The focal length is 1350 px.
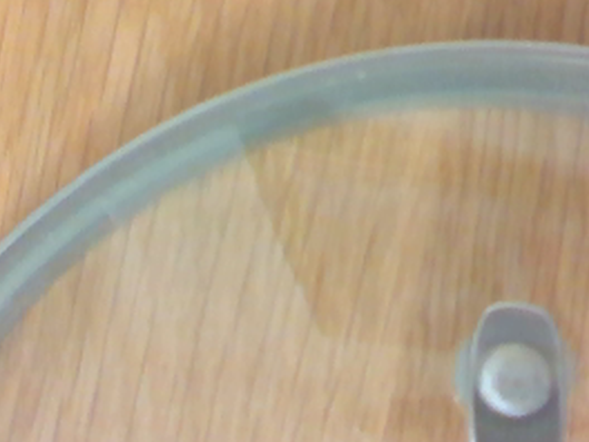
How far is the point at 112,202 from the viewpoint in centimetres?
17.8

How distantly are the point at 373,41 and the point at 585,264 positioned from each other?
0.135 ft

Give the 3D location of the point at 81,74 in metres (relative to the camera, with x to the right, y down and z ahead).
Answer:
(-0.029, -0.020, 0.180)

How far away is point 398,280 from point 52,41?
0.184 ft

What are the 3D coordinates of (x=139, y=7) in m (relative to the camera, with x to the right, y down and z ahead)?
(-0.021, -0.028, 0.179)

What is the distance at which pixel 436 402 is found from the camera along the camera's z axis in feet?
0.600

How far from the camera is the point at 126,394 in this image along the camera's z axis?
0.183 meters

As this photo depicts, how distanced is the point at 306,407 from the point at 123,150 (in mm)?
42

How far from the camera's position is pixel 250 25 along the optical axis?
0.589 ft

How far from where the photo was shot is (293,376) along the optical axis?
0.183 meters

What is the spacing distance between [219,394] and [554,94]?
59 mm

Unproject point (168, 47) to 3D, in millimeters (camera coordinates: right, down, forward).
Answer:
(-17, -23, 179)

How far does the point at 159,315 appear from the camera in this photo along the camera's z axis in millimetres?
182

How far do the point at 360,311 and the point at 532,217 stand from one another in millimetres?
26

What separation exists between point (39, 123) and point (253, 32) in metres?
0.031

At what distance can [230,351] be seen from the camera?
0.182 meters

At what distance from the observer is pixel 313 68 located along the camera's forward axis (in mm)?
174

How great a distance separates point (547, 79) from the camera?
174 mm
